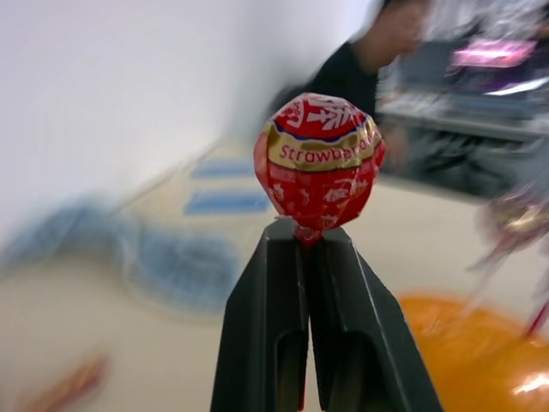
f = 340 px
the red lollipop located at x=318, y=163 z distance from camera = 69 millimeters
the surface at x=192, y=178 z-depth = 739 millimeters
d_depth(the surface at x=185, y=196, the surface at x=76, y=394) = 338 millimeters
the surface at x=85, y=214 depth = 524 millimeters
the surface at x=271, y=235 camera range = 78 millimeters
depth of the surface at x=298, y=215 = 74 millimeters
